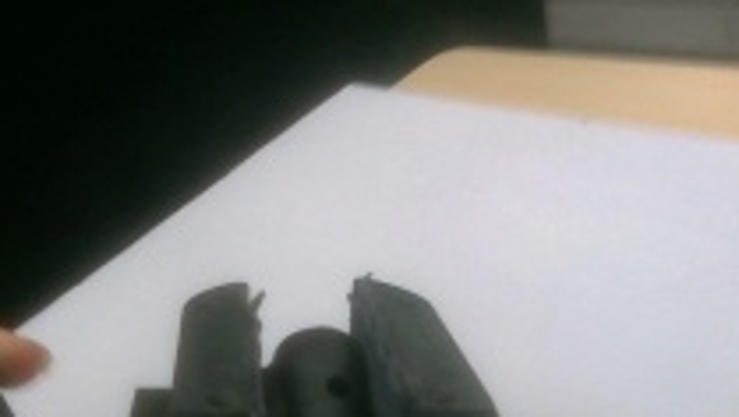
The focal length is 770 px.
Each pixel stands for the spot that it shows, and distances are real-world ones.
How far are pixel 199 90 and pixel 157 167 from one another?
150 mm

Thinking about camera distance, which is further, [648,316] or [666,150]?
[666,150]

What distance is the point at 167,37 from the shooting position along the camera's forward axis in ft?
3.931

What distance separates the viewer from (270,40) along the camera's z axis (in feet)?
4.442

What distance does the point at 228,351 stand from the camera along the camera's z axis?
8.2 cm

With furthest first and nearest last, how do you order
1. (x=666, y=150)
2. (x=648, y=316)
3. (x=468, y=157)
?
(x=468, y=157) > (x=666, y=150) > (x=648, y=316)

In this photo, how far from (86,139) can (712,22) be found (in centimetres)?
142.9

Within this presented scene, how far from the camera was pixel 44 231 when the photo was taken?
1040 millimetres

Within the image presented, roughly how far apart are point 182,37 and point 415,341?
1.206m

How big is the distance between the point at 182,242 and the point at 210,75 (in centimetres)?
84.0

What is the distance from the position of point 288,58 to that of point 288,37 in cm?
3.6

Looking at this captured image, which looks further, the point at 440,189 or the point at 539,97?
the point at 539,97

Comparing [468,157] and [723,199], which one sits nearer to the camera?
[723,199]

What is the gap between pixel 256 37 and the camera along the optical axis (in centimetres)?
133.3

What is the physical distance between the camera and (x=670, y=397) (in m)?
0.288

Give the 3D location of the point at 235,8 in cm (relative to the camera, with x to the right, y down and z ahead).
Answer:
(-22.5, -32.8, 129.0)

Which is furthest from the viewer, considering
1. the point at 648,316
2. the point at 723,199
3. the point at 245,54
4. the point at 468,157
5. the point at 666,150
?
the point at 245,54

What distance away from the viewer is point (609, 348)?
31.4cm

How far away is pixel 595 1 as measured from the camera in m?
2.174

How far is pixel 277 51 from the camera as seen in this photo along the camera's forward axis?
1373mm

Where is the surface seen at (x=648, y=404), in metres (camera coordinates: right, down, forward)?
(0.098, 0.070, 0.287)

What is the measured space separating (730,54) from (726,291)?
1.592 metres

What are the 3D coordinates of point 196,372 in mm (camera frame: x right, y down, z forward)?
(-18, 17, 77)
